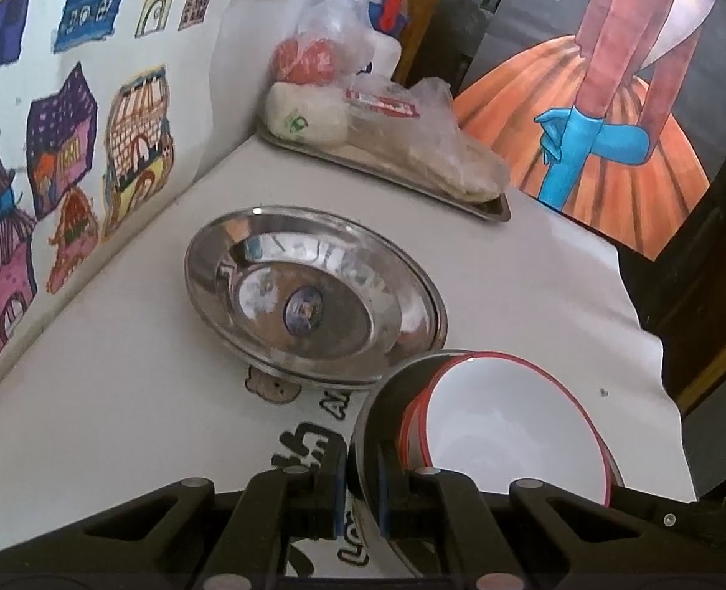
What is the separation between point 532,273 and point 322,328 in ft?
0.898

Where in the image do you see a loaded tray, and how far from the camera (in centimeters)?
(490, 210), 52.2 centimeters

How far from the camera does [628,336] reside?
44.4 centimetres

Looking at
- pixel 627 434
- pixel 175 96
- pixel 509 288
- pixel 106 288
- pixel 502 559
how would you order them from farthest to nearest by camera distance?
pixel 509 288 → pixel 627 434 → pixel 175 96 → pixel 106 288 → pixel 502 559

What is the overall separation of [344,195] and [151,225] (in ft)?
0.644

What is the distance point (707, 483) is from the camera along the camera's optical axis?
714 mm

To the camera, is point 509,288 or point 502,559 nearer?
point 502,559

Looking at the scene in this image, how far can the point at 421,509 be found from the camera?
0.093m

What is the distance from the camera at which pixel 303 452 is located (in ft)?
0.743

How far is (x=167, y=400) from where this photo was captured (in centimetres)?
22.0

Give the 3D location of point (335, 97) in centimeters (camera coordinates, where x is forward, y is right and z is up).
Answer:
(45.9, -2.9, 20.8)

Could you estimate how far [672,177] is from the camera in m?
0.842

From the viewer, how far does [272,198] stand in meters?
0.400

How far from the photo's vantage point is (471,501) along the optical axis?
8.4cm

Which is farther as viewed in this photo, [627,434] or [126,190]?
[627,434]

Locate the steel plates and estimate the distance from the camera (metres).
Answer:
[310,297], 0.306 metres

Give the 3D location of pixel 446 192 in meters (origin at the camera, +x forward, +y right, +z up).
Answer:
(0.503, 0.092, 0.115)

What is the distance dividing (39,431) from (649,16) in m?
1.049

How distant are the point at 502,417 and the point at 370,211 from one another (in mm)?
299
